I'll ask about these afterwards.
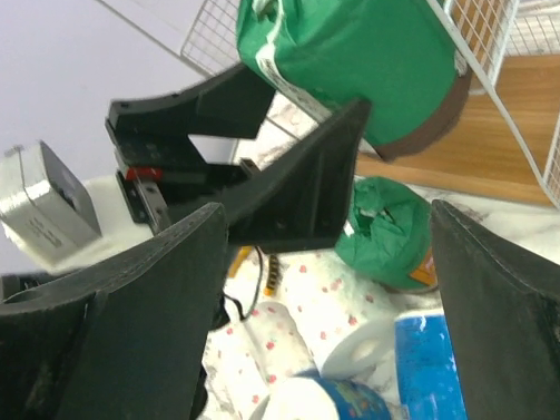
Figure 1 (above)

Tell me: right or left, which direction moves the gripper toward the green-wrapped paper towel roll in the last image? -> Right
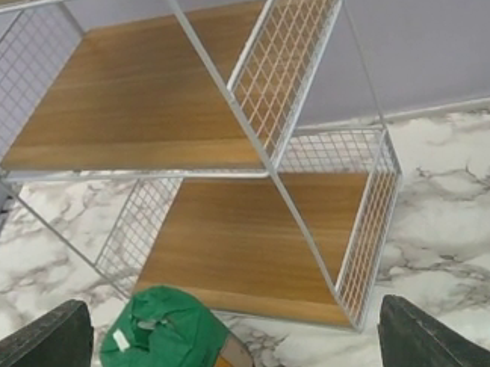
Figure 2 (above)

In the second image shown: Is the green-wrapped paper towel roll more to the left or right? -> Left
